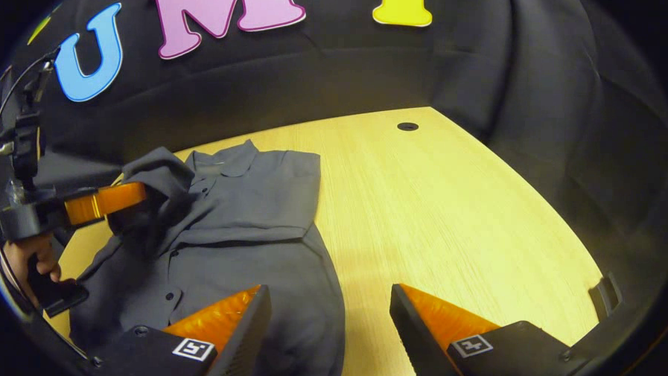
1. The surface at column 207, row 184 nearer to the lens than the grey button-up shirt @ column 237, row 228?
No
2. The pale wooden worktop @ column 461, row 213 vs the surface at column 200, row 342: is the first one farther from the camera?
Yes
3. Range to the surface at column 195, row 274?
Estimated at 27.6 cm.
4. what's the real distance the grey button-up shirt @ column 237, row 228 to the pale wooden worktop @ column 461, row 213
Looks like 32.7 cm.
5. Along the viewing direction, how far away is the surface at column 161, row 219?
The depth is 31.1 cm.
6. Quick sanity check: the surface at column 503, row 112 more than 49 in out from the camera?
No
